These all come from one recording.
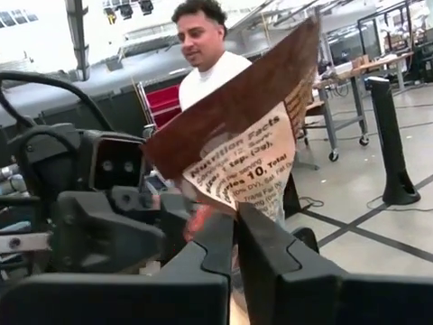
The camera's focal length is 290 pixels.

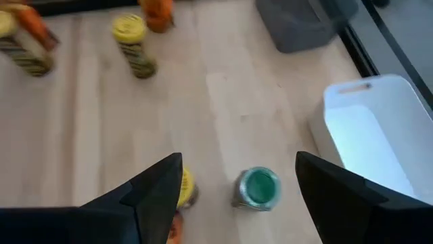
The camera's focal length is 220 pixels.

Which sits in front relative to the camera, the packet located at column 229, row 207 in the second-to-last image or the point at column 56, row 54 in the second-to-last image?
packet located at column 229, row 207 in the second-to-last image
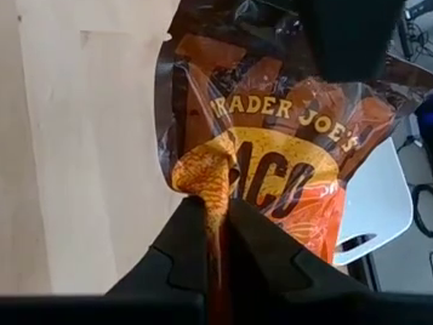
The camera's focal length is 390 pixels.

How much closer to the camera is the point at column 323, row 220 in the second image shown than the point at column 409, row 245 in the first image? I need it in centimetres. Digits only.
178
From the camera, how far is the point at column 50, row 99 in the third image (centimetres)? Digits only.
27
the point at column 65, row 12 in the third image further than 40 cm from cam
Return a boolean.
false
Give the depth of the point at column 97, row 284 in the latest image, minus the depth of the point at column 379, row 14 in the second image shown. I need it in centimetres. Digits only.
-143
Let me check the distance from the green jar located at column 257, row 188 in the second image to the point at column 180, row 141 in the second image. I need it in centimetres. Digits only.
17
